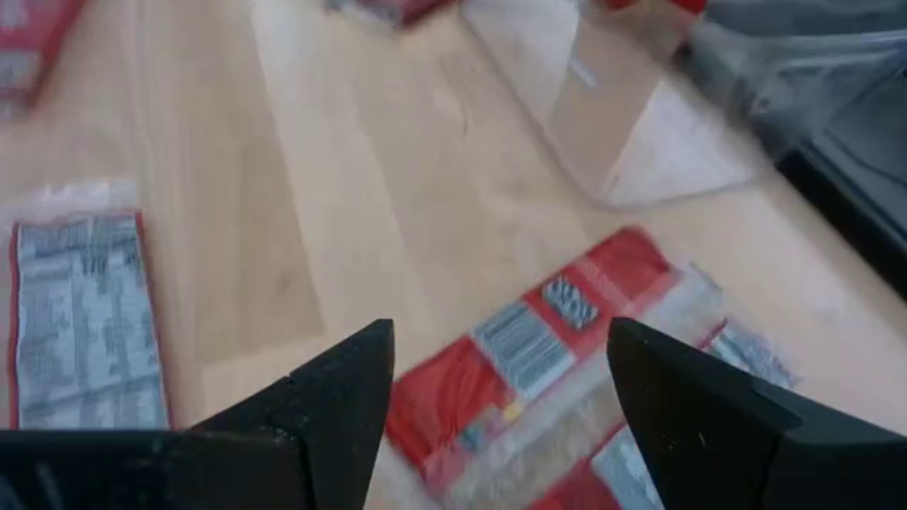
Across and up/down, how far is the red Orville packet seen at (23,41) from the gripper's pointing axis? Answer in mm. In the end effector's frame, pointing the fingers straight at the red Orville packet seen at (23,41) calls for a shift of 236 mm left and 78 mm up.
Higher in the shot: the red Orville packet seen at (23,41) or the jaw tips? In the shot, the red Orville packet seen at (23,41) appears higher than the jaw tips.
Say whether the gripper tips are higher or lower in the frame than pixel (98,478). The gripper tips are higher in the frame.
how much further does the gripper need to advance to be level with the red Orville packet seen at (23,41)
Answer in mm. The approach-axis offset between the TCP and the red Orville packet seen at (23,41) is 166 mm.
